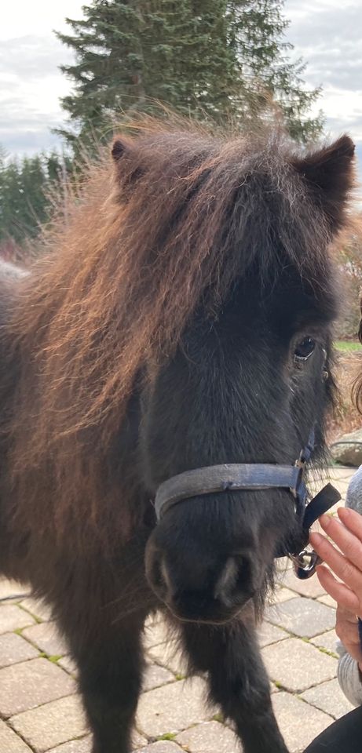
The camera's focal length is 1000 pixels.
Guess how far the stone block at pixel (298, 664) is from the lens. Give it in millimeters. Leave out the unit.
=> 2301
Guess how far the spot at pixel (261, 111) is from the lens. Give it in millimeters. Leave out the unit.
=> 1686
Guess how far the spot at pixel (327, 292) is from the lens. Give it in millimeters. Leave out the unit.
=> 1437
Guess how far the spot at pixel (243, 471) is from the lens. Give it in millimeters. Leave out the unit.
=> 1305
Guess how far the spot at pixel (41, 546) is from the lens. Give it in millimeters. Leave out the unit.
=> 1847
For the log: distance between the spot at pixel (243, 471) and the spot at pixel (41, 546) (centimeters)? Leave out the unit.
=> 66.6
